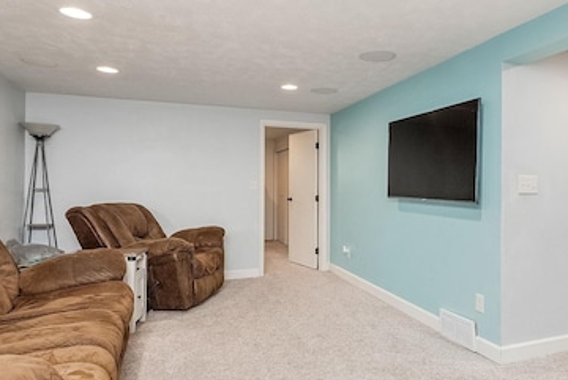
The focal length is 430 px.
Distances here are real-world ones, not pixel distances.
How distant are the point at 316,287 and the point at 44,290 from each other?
8.59 ft

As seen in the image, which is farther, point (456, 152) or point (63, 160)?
point (63, 160)

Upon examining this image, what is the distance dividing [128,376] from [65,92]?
3200 millimetres

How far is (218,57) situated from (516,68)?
2069 millimetres

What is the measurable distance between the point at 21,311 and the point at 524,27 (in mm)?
3120

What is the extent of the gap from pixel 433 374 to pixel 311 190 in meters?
3.53

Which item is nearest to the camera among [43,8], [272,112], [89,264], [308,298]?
[43,8]

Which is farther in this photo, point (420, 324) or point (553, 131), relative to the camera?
point (420, 324)

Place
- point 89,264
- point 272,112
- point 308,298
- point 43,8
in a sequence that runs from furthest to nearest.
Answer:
point 272,112
point 308,298
point 89,264
point 43,8

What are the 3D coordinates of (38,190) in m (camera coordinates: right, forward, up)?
(-2.42, 4.81, 0.01)

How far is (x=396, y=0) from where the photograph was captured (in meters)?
2.12

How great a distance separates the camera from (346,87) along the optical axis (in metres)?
4.03

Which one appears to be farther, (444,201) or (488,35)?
(444,201)

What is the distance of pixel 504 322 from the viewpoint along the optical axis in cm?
258

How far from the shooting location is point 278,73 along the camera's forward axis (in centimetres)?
360

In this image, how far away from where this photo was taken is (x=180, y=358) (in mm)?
2901

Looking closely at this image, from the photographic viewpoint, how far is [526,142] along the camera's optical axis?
261 cm

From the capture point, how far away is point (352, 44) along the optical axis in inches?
111

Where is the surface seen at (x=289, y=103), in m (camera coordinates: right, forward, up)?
(0.10, 4.91, 0.98)

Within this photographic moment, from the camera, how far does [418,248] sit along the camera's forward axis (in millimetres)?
3523

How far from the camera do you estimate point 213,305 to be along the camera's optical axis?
4.17 meters

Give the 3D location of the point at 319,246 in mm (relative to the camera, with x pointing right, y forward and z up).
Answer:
(501, 5630, -736)

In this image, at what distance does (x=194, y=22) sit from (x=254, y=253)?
3.30 metres
